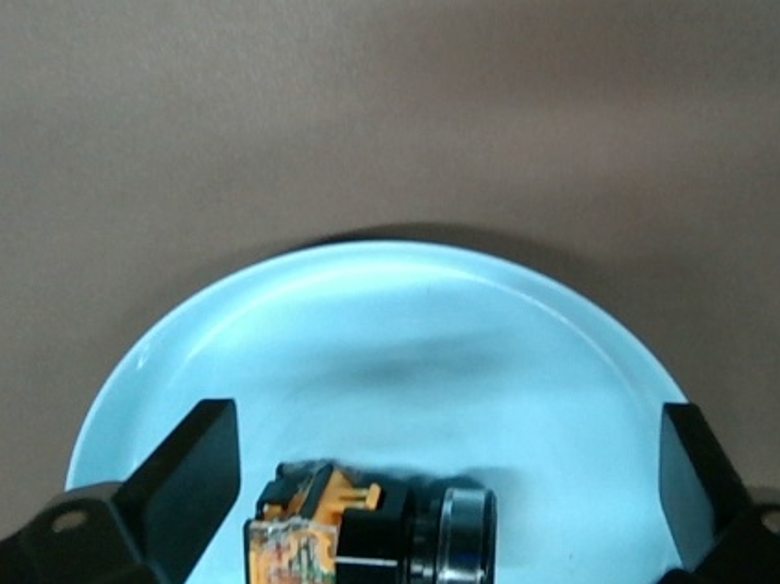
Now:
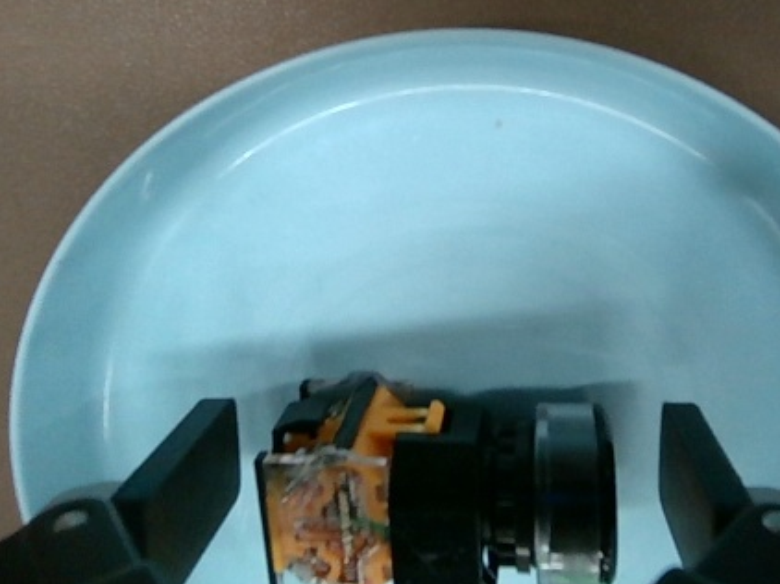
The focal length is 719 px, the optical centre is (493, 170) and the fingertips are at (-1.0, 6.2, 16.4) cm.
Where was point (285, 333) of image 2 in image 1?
[268, 428]
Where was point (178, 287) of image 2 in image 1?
[191, 390]
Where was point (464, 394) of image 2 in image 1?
[396, 477]
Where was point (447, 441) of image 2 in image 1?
[380, 516]
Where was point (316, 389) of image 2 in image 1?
[288, 471]
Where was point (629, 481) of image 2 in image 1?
[506, 547]
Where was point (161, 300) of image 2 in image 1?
[178, 401]
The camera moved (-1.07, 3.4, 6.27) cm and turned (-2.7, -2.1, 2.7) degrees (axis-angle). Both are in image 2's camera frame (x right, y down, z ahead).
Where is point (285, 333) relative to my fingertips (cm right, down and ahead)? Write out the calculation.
In image 1: (268, 428)
Lens distortion: small
Without the rotation = (268, 428) rotated by (2.7, 2.1, -2.7) degrees = (311, 397)
Parallax in y = 397 - 333 = 64 px
Pixels from centre = 397 - 170 = 227 px
Depth = (focal length · move down - pixels from centre · move ahead) / parallax = (719 · 3.4 - 227 · 6.27) / 64 = (2444.6 - 1423.29) / 64 = 1021.31 / 64 = 16.0 cm
Right of the camera = (x - centre x) · depth / focal length = (285 - 493) · 16.0 / 719 = -4.6 cm
Down from the camera = (y - centre y) · depth / focal length = (333 - 170) · 16.0 / 719 = 3.6 cm
From the fingertips = (right, down, depth) - fingertips = (-4.6, 3.6, 16.0) - (-1.0, 6.2, 16.4) = (-3.6, -2.6, -0.4) cm
Between the fingers? no
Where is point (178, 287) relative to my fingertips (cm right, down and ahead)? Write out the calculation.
In image 1: (191, 390)
Lens distortion: small
Without the rotation = (191, 390) rotated by (2.7, 2.1, -2.7) degrees = (235, 364)
Parallax in y = 364 - 287 = 77 px
Pixels from centre = 364 - 170 = 194 px
Depth = (focal length · move down - pixels from centre · move ahead) / parallax = (719 · 3.4 - 194 · 6.27) / 77 = (2444.6 - 1216.38) / 77 = 1228.22 / 77 = 16.0 cm
Right of the camera = (x - centre x) · depth / focal length = (178 - 493) · 16.0 / 719 = -7.0 cm
Down from the camera = (y - centre y) · depth / focal length = (287 - 170) · 16.0 / 719 = 2.6 cm
From the fingertips = (right, down, depth) - fingertips = (-7.0, 2.6, 16.0) - (-1.0, 6.2, 16.4) = (-6.0, -3.6, -0.4) cm
Between the fingers? no
